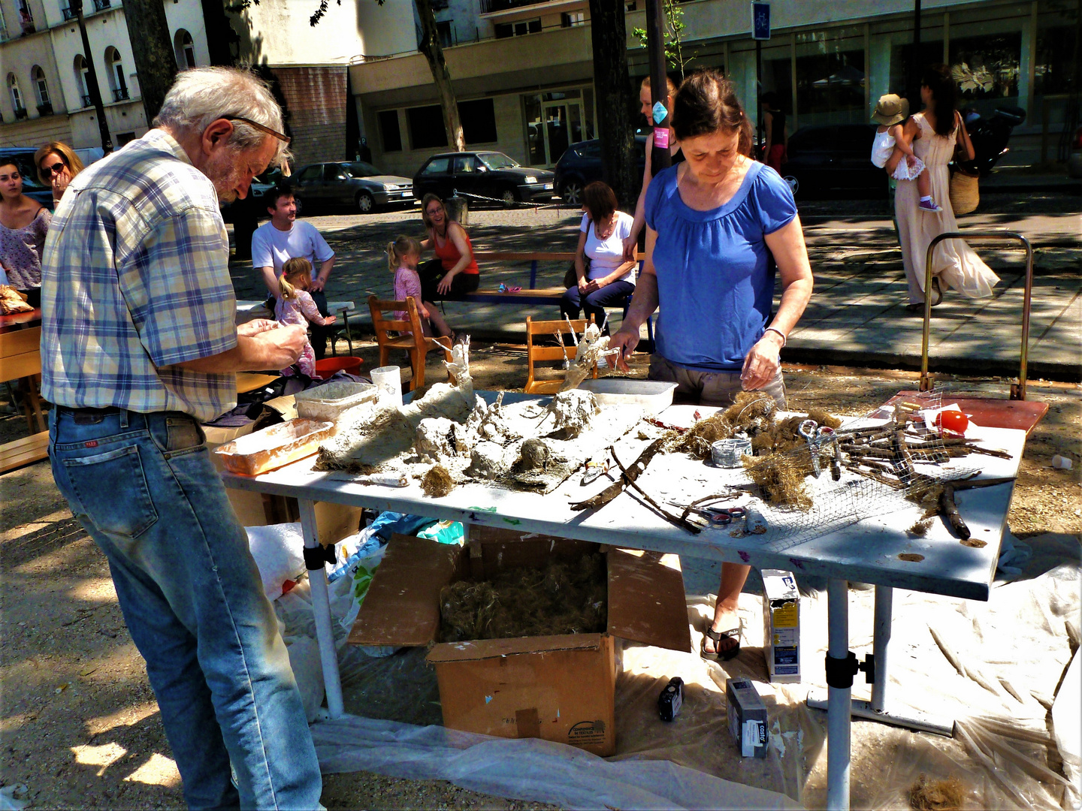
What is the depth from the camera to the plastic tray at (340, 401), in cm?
279.3
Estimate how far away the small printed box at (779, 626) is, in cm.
269.1
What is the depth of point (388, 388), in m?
2.893
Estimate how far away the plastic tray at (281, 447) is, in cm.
255.5
